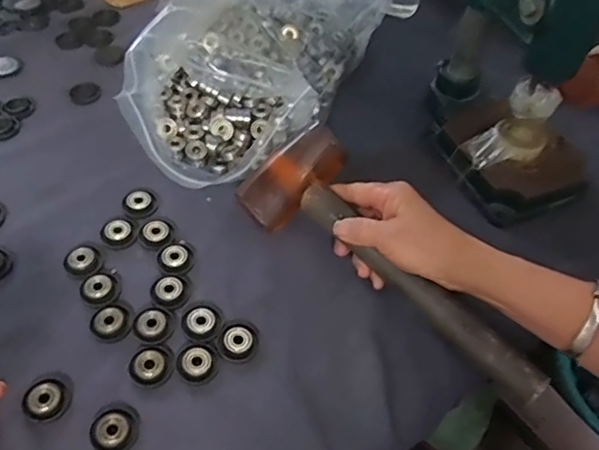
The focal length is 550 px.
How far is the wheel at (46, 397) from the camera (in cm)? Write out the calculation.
Opposite edges: (22, 400), (69, 400)
Real size: about 3.4 cm
Size in pixels = 69 - 22 = 47 px
Distance from the camera = focal length * real size / size in pixels = 550 * 3.4 / 47 = 39.8 cm
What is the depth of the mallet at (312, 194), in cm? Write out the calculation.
Opposite edges: (298, 138), (530, 403)
Real size: about 29.4 cm
Size in pixels = sqrt((530 - 298)^2 + (403 - 138)^2) = 352 px
Distance from the camera = focal length * real size / size in pixels = 550 * 29.4 / 352 = 45.9 cm
